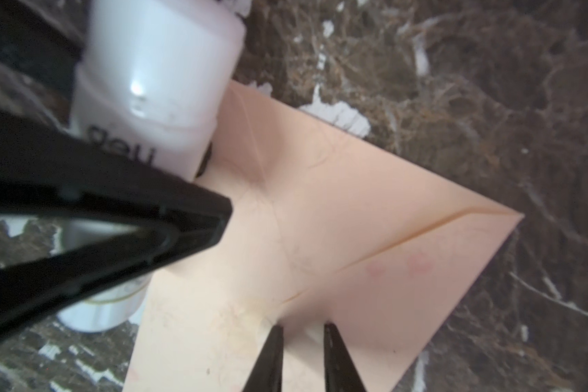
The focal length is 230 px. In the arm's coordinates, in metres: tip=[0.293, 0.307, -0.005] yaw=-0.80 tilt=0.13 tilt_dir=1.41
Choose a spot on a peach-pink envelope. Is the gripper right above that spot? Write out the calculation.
Peach-pink envelope: pixel (360, 242)
Going straight down, the gripper lands at: (299, 318)
Offset right in the image ≈ 0.022 m
Offset up in the image ≈ 0.033 m
Image right, in the arm's axes = (cos(yaw), sin(yaw)) = (cos(-0.80), sin(-0.80)) = (0.697, -0.717)
Image up, in the arm's axes = (-sin(yaw), cos(yaw)) = (0.717, 0.697)
Move = offset right × image right + offset up × image up = 0.022 × (0.697, -0.717) + 0.033 × (0.717, 0.697) = (0.039, 0.007) m
New position = tip + move = (0.293, 0.307) + (0.039, 0.007) = (0.332, 0.314) m
Distance to move = √(0.039² + 0.007²) = 0.040 m
Lined up (within 0.02 m)? 0.040 ≥ 0.02, so no
